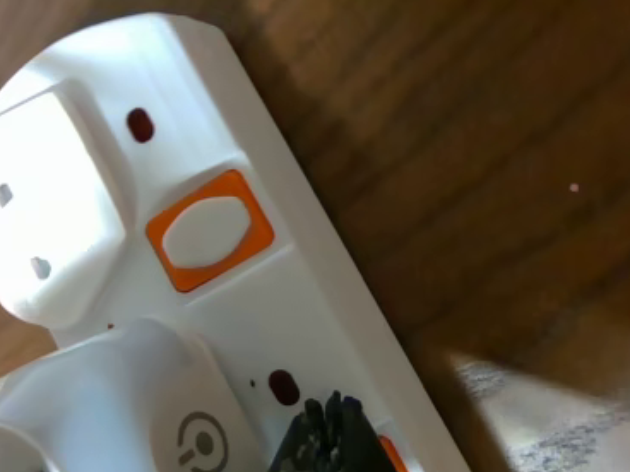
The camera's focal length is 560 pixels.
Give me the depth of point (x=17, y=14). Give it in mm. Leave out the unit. 153
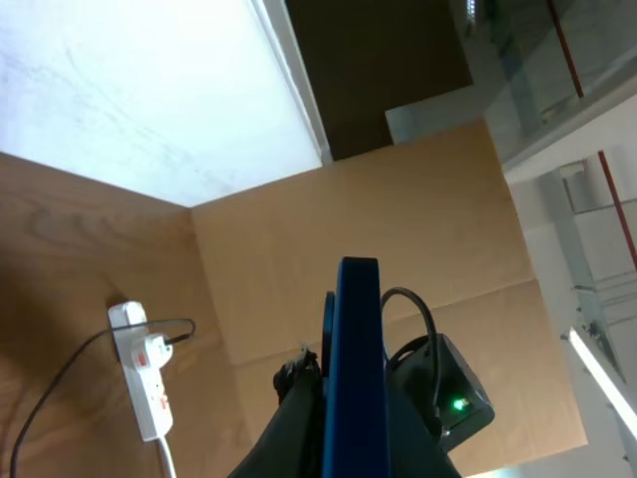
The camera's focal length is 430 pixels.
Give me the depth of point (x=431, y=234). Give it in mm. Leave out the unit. 999
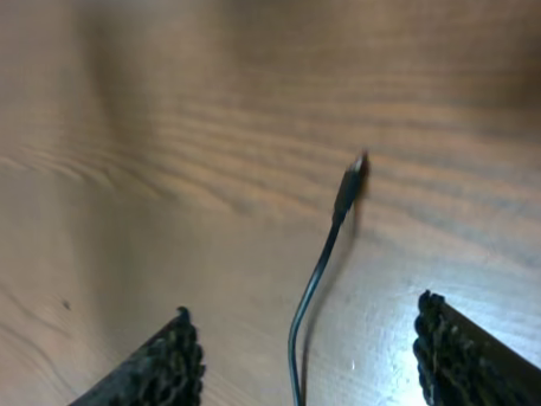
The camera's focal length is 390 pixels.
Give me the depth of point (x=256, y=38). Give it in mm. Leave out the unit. 250
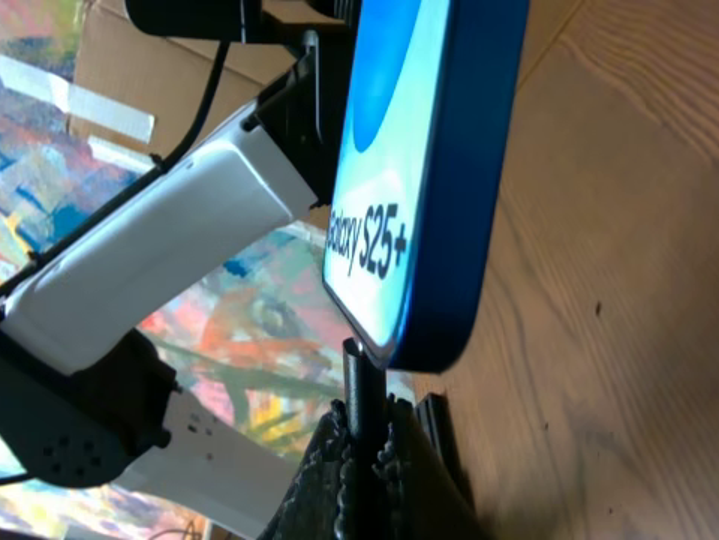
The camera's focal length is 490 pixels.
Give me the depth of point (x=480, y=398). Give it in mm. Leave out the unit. 569
